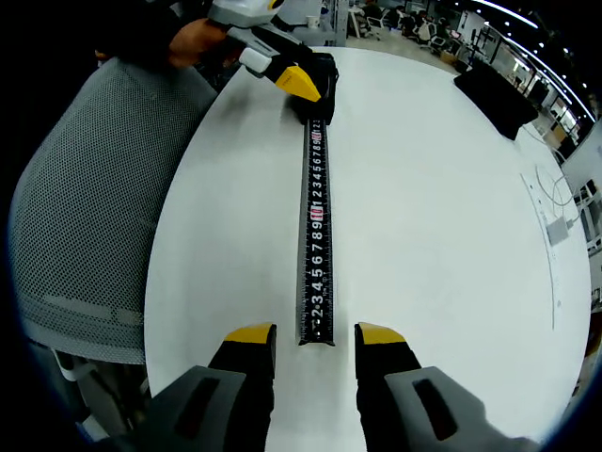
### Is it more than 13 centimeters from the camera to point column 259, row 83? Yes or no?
Yes

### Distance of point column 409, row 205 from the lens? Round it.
~0.18 meters

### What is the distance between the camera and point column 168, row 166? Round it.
~0.23 meters

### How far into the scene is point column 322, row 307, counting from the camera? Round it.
~0.13 meters

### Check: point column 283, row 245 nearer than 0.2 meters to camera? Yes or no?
Yes

